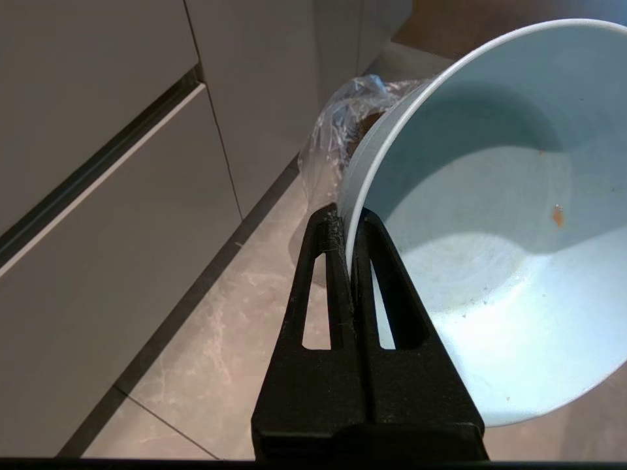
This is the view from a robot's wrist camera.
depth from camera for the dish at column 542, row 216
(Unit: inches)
8.0 in
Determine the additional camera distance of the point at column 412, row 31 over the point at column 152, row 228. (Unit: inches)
29.0 in
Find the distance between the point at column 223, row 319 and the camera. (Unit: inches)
32.1 in
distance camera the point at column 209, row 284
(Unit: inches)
33.5 in
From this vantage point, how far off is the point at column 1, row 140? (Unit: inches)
13.8 in
